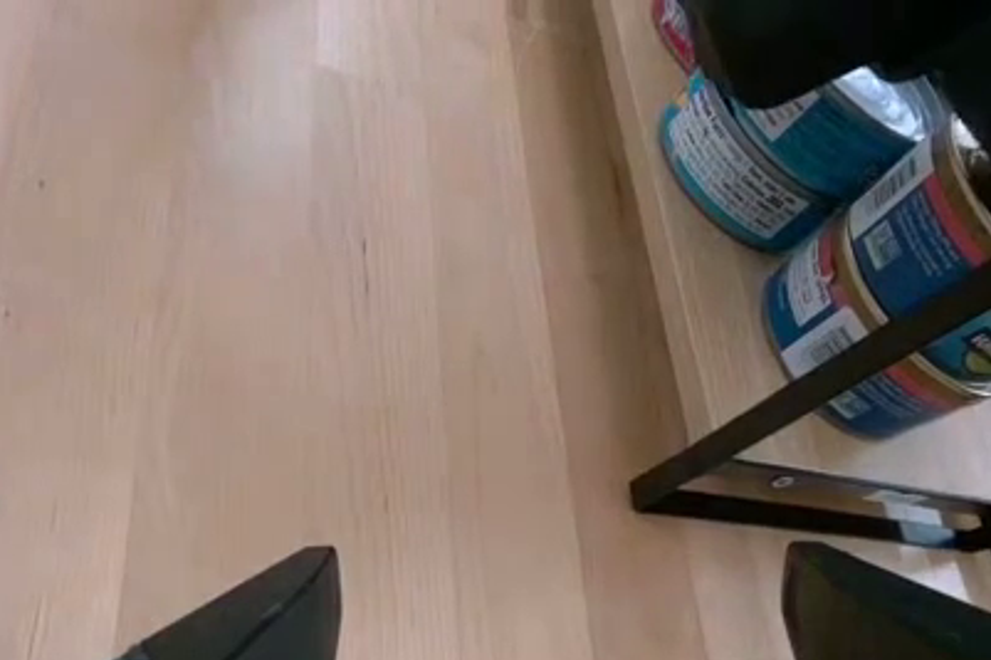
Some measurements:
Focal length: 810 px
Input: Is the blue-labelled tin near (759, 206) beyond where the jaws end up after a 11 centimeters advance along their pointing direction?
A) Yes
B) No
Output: A
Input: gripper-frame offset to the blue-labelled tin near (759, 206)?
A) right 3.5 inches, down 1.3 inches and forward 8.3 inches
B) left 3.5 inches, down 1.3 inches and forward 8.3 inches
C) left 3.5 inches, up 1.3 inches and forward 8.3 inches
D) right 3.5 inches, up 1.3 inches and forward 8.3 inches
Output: D
